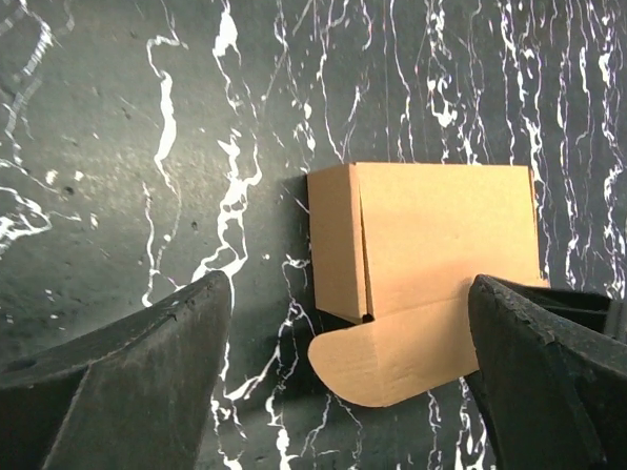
Question: How much space is there between your fingertips and the cardboard near 420,225?
A) 0.230 m B) 0.146 m
Answer: B

